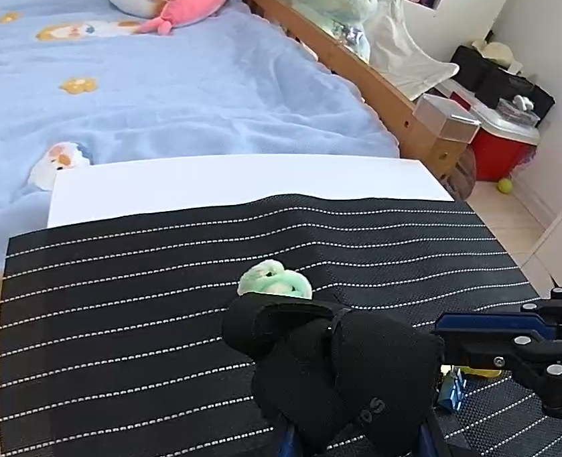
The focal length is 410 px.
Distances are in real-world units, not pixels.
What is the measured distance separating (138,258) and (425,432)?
0.734 feet

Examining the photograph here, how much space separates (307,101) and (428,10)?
1.115 m

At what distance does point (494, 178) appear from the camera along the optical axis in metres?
1.576

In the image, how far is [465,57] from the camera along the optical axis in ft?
4.848

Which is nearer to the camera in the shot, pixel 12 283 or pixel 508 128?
pixel 12 283

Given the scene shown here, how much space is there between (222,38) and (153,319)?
2.737ft

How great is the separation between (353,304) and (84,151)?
0.365 m

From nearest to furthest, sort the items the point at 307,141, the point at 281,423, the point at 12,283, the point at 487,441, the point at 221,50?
the point at 281,423 → the point at 487,441 → the point at 12,283 → the point at 307,141 → the point at 221,50

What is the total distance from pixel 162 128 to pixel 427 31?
1.354 meters

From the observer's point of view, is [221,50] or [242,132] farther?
[221,50]

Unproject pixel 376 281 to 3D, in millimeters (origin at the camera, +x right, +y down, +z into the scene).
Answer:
(70, 38, 295)

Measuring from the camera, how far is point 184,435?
185mm

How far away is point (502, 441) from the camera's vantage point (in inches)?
8.16

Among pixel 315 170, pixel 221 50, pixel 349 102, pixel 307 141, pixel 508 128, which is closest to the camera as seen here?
pixel 315 170

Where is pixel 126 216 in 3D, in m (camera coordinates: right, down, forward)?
(-0.116, -0.013, 0.296)

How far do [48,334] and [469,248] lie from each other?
0.349 metres

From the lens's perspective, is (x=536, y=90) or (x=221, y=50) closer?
(x=221, y=50)

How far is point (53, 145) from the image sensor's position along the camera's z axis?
44.8cm

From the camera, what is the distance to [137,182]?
13.01 inches

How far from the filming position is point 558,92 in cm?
137.1

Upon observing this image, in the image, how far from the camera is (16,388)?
0.599ft

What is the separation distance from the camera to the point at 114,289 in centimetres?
24.5

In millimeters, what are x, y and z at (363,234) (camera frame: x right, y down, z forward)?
(68, 4, 336)
